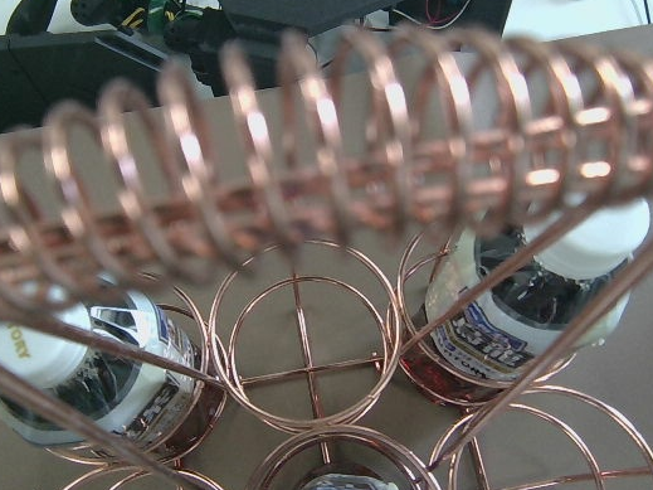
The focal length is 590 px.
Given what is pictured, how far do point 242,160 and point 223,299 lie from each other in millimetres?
106

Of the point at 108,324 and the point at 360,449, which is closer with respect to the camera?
the point at 108,324

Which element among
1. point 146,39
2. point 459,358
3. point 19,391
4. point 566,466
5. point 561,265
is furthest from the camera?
point 146,39

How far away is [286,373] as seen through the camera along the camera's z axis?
36.4 centimetres

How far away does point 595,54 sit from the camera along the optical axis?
2.26 inches

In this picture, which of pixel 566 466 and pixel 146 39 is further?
pixel 146 39

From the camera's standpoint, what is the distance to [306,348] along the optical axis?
14.62 inches

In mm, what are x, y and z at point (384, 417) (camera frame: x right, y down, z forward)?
(35, 105, 356)

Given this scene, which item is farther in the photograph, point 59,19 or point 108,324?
point 59,19

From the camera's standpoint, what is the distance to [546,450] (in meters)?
0.350

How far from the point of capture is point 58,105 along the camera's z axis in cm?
46.9

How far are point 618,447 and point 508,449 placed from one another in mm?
65

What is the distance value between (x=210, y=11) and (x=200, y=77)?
0.056 metres

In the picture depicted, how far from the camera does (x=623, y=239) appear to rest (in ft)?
0.549

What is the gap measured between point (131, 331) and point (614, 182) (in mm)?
165

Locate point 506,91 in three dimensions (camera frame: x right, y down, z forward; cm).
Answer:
(1.6, -1.3, 5.2)

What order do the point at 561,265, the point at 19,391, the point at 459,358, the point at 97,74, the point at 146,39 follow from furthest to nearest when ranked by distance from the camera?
the point at 146,39 → the point at 97,74 → the point at 459,358 → the point at 561,265 → the point at 19,391

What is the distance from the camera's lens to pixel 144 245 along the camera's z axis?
2.13 inches

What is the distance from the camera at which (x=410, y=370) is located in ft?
1.020

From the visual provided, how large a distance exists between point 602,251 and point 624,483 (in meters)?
0.243

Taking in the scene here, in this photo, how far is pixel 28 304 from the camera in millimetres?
55

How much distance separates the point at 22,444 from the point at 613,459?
356 millimetres

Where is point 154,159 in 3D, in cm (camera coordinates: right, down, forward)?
(-12.6, -6.3, 42.6)
